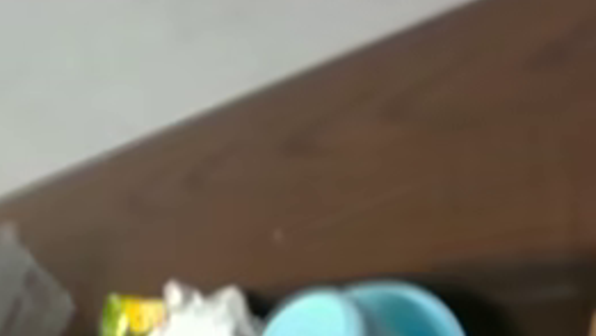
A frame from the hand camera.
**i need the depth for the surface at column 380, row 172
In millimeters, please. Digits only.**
542

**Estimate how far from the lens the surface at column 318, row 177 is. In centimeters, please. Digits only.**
58

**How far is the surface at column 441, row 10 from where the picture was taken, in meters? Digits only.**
0.65

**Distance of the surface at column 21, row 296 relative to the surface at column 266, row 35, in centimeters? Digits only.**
32

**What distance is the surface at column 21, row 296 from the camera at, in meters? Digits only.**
0.59

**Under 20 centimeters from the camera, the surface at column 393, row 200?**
No.

